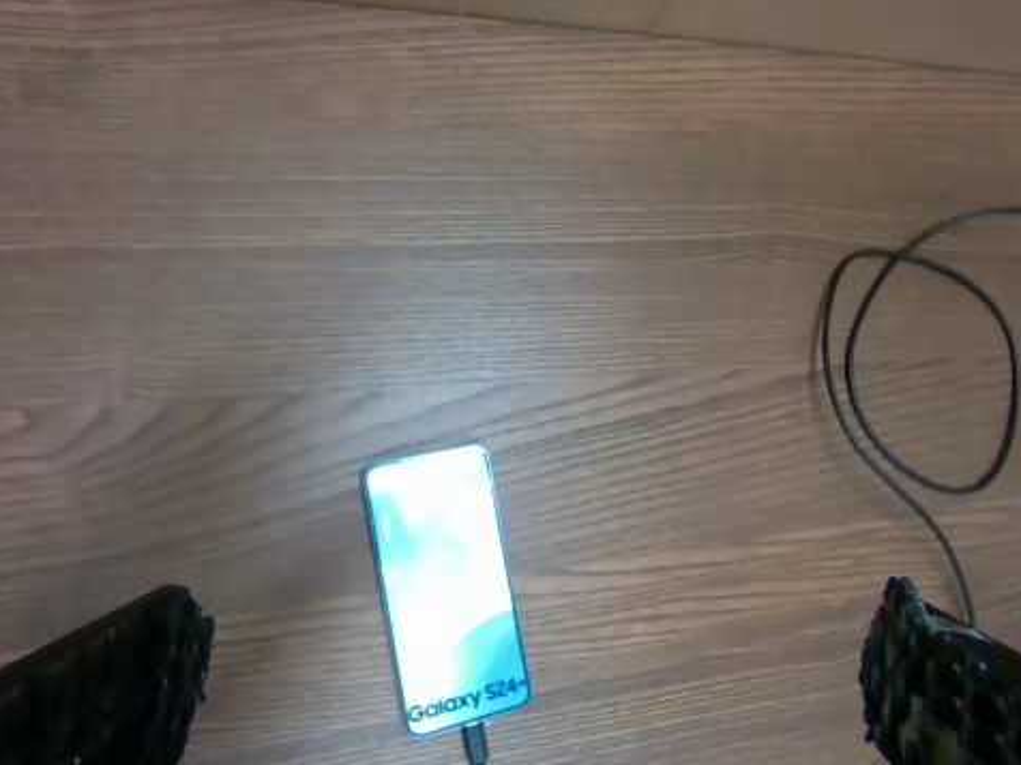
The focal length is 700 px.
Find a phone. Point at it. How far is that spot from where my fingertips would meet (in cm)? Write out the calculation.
Where the fingertips would meet: pixel (539, 627), depth: about 9.5 cm
Phone: pixel (427, 493), depth: about 41.5 cm
Forward = object depth - fingertip depth = 41.5 - 9.5 = 32.0 cm
Right of the fingertips: about -7.0 cm
Down from the fingertips: about 3.4 cm
Straight-line distance = sqrt(forward^2 + right^2 + down^2) = sqrt(32.0^2 + (-7.0)^2 + 3.4^2) = 32.9 cm
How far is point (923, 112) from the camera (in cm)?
59.2
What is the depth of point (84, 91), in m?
0.399
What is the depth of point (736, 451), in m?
0.492
